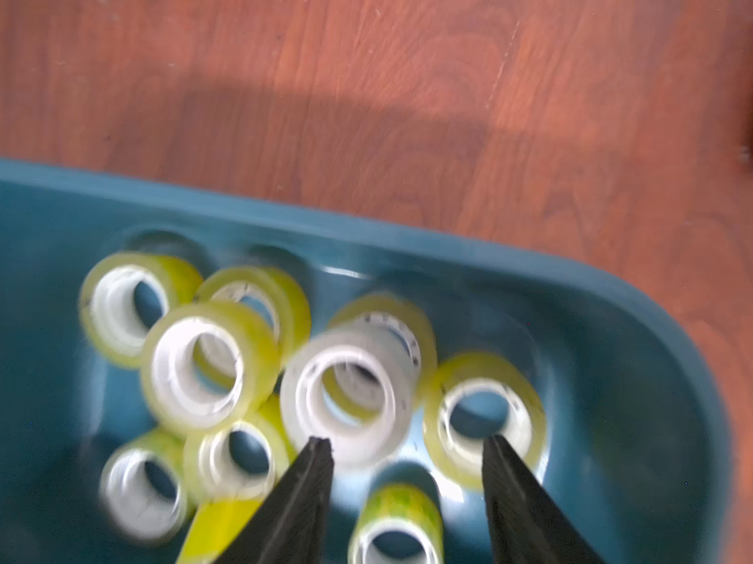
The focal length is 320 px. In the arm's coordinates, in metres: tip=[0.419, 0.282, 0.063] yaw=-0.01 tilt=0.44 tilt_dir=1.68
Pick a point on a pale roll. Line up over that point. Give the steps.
Pale roll: at (349, 396)
Going straight down, the gripper lands at: (419, 415)
Gap right in the picture ≈ -0.028 m
Gap up in the picture ≈ 0.006 m
Picture right, in the arm's axes = (cos(yaw), sin(yaw)) = (cos(-0.01), sin(-0.01)) = (1.000, -0.010)
Picture up, in the arm's axes = (-sin(yaw), cos(yaw)) = (0.010, 1.000)
Move = gap right * picture right + gap up * picture up = -0.028 * (1.000, -0.010) + 0.006 * (0.010, 1.000) = (-0.028, 0.006) m
Target = tip + move = (0.419, 0.282) + (-0.028, 0.006) = (0.391, 0.288) m
Distance to move = sqrt((-0.028)^2 + 0.006^2) = 0.029 m
Lined up to begin with (within 0.02 m)? 0.029 >= 0.02, so no
